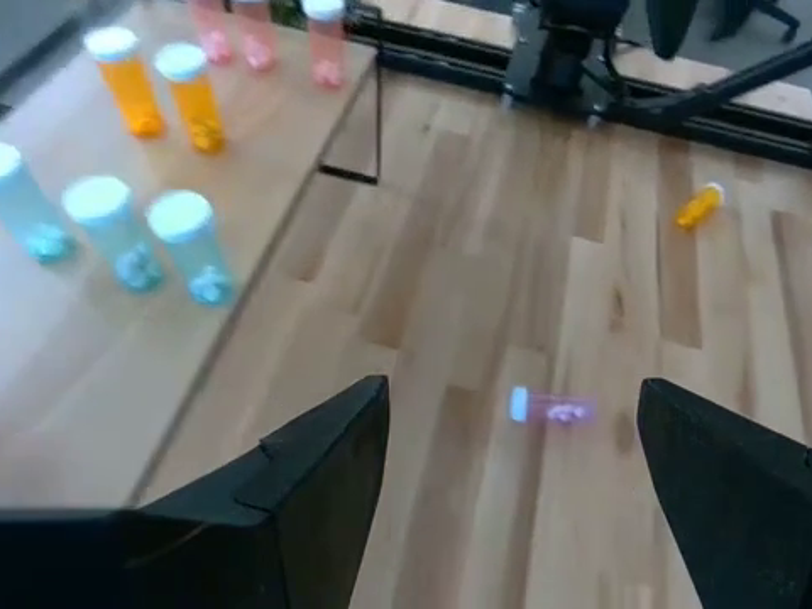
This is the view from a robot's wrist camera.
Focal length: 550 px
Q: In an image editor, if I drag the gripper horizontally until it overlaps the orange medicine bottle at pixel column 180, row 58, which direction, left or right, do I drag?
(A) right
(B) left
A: B
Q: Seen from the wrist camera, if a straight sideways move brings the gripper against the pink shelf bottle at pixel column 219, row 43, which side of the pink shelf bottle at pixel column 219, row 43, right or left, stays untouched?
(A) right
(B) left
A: B
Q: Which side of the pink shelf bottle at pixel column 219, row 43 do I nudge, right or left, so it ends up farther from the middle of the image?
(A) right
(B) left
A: A
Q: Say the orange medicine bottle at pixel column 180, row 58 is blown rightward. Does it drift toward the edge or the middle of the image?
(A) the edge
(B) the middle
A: B
